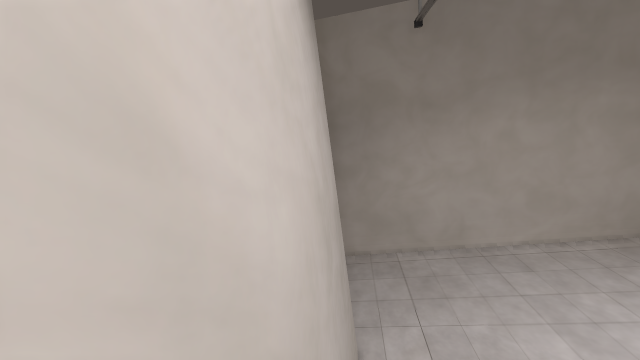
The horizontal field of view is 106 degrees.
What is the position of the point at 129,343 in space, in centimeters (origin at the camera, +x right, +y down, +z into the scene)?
(-10.2, 8.7, 13.1)

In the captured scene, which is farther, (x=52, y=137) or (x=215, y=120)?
(x=215, y=120)

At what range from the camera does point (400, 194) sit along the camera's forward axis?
278.2cm

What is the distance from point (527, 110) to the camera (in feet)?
7.955

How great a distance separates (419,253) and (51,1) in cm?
320.5

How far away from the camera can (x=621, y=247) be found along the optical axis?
2.486 meters

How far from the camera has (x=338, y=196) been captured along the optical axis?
2.873m

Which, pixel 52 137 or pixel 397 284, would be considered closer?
pixel 52 137

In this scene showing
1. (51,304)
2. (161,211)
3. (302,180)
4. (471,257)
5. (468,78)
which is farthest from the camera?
(471,257)

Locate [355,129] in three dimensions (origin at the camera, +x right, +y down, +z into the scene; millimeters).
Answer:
(386, -550, 2662)

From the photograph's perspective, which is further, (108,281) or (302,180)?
(302,180)

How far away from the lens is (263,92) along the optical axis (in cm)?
38.5

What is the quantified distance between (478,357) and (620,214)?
2433 mm

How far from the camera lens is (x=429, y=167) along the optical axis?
2.670 meters

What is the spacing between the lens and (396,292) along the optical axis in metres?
2.321

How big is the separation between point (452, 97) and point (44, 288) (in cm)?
291.9

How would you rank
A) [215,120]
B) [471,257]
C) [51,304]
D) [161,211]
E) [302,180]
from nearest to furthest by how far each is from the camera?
[51,304] < [161,211] < [215,120] < [302,180] < [471,257]

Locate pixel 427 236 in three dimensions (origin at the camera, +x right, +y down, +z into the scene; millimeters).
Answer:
(1261, 663, 2868)

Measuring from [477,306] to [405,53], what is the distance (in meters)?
2.384

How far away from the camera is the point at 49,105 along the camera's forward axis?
107 millimetres

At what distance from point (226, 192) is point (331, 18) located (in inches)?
107.12

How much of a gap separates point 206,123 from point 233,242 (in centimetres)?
11.8

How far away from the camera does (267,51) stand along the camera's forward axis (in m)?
0.429
